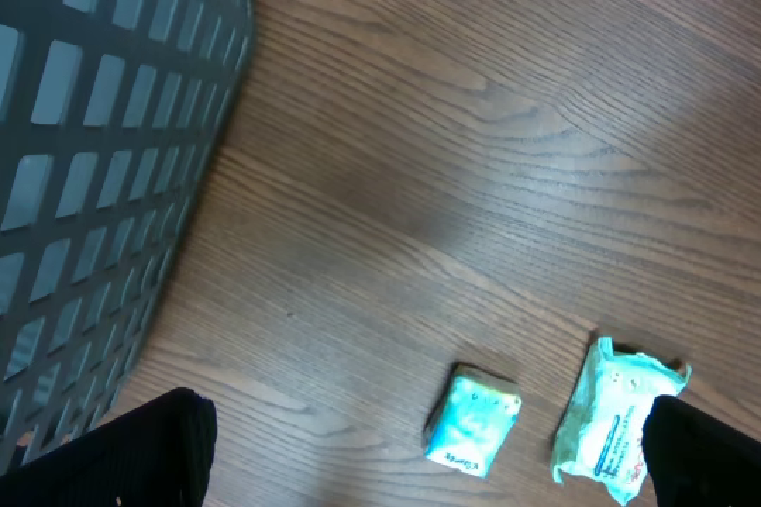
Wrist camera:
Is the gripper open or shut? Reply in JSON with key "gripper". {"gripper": "open"}
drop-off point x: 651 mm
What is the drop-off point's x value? The drop-off point's x value is 651 mm.
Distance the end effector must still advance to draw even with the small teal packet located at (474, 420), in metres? 0.179 meters
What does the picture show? A wooden surface seen from above, with two teal-and-white items near the bottom right, a grey slotted basket at the left and dark gripper fingers at the lower edges.
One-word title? Tabletop
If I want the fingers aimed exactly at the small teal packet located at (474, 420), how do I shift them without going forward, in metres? right 0.037 meters, down 0.187 meters
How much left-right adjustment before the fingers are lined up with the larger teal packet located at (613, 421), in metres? right 0.141 meters
